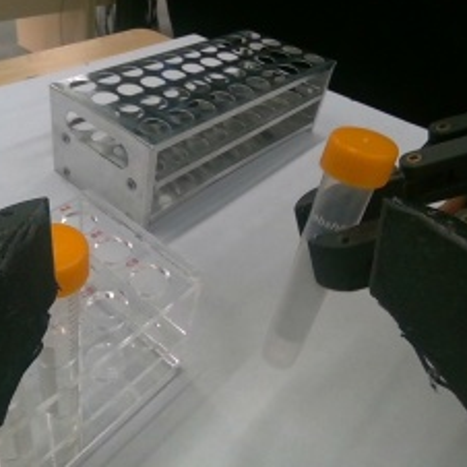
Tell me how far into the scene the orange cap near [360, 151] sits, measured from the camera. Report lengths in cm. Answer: Depth: 13.2 centimeters.
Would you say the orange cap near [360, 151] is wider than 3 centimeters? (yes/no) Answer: no
